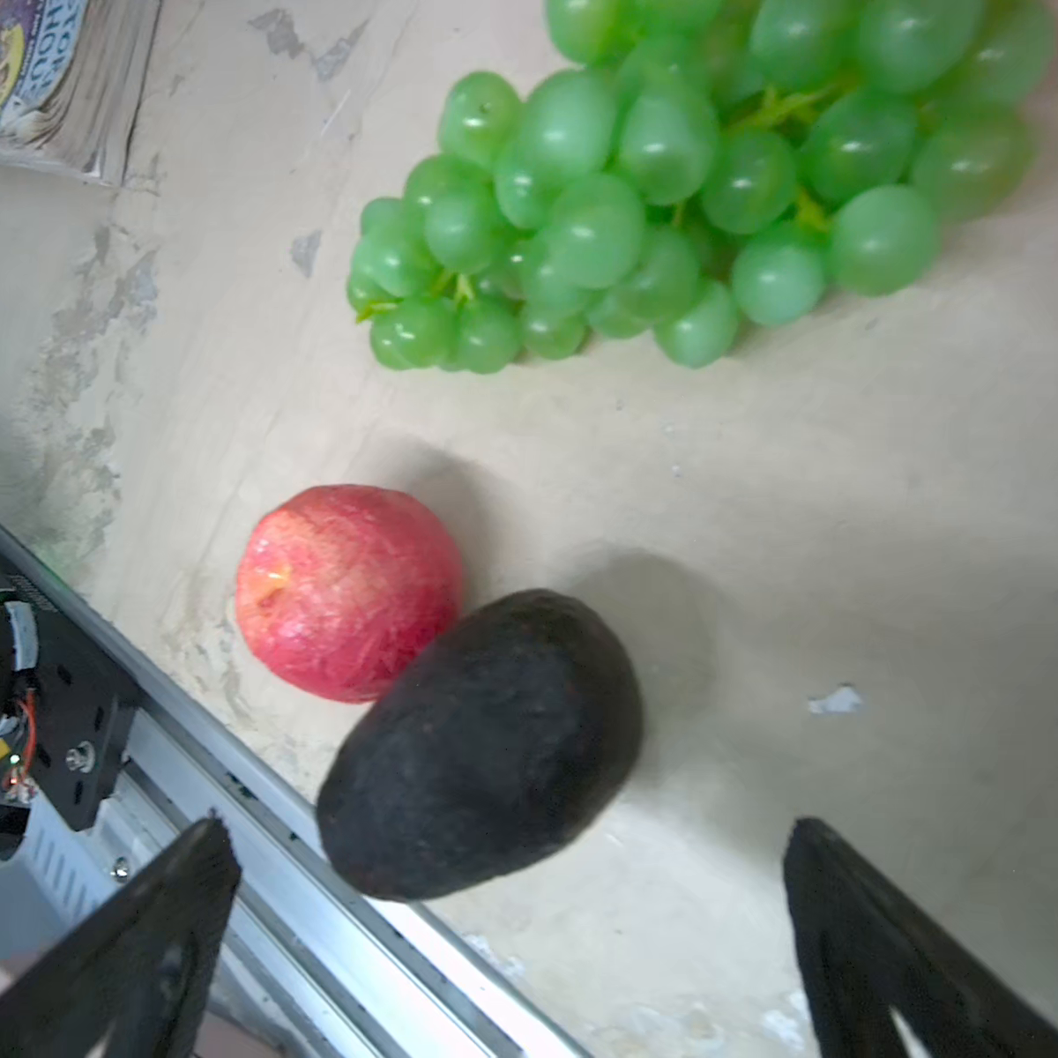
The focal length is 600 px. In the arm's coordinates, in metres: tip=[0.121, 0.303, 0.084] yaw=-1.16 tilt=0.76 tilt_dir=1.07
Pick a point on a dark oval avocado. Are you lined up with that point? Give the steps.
Dark oval avocado: at (486, 758)
Going straight down, the gripper lands at: (569, 809)
Offset right in the image ≈ -0.016 m
Offset up in the image ≈ 0.009 m
Image right, in the arm's axes = (cos(yaw), sin(yaw)) = (cos(-1.16), sin(-1.16)) = (0.399, -0.917)
Image up, in the arm's axes = (-sin(yaw), cos(yaw)) = (0.917, 0.399)
Move = offset right · image right + offset up · image up = -0.016 · (0.399, -0.917) + 0.009 · (0.917, 0.399) = (0.002, 0.018) m
New position = tip + move = (0.121, 0.303) + (0.002, 0.018) = (0.123, 0.321) m
Length of the move = √(0.002² + 0.018²) = 0.018 m
Lined up (within 0.02 m)? 0.018 < 0.02, so yes
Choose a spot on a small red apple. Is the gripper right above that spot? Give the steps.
Small red apple: at (351, 575)
Going straight down, the gripper lands at: (569, 809)
Offset right in the image ≈ -0.056 m
Offset up in the image ≈ 0.044 m
Image right, in the arm's axes = (cos(yaw), sin(yaw)) = (cos(-1.16), sin(-1.16)) = (0.399, -0.917)
Image up, in the arm's axes = (-sin(yaw), cos(yaw)) = (0.917, 0.399)
Move = offset right · image right + offset up · image up = -0.056 · (0.399, -0.917) + 0.044 · (0.917, 0.399) = (0.018, 0.069) m
New position = tip + move = (0.121, 0.303) + (0.018, 0.069) = (0.139, 0.372) m
Length of the move = √(0.018² + 0.069²) = 0.071 m
Lined up (within 0.02 m)? 0.071 ≥ 0.02, so no
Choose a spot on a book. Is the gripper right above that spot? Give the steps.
Book: at (27, 93)
Going straight down, the gripper lands at: (569, 809)
Offset right in the image ≈ -0.281 m
Offset up in the image ≈ 0.264 m
Image right, in the arm's axes = (cos(yaw), sin(yaw)) = (cos(-1.16), sin(-1.16)) = (0.399, -0.917)
Image up, in the arm's axes = (-sin(yaw), cos(yaw)) = (0.917, 0.399)
Move = offset right · image right + offset up · image up = -0.281 · (0.399, -0.917) + 0.264 · (0.917, 0.399) = (0.130, 0.363) m
New position = tip + move = (0.121, 0.303) + (0.130, 0.363) = (0.251, 0.666) m
Length of the move = √(0.130² + 0.363²) = 0.386 m
Lined up (within 0.02 m)? 0.386 ≥ 0.02, so no
